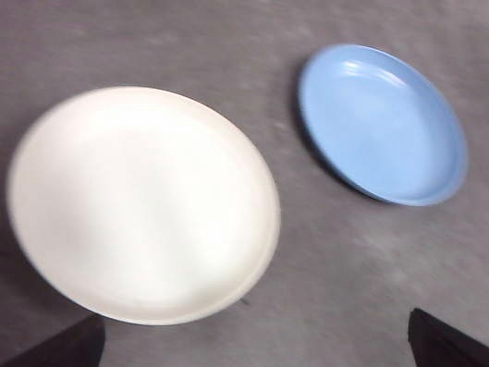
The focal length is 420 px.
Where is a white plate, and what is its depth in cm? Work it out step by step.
Position in the image: (142, 206)
Edges: (6, 206), (279, 206)
Size in pixels = 279 - 6 = 273 px
True size ≈ 20.8 cm
Distance from the camera = focal length · true size / size in pixels = 420 · 20.8 / 273 = 32.0 cm
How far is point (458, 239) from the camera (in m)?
0.459
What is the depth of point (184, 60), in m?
0.425
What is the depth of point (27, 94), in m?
0.353
